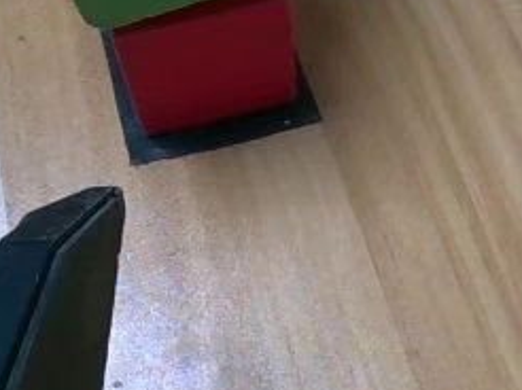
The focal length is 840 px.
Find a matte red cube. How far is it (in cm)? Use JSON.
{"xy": [211, 62], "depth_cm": 18.4}
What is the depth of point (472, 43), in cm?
21.4
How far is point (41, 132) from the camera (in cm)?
20.7
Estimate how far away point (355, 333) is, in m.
0.178
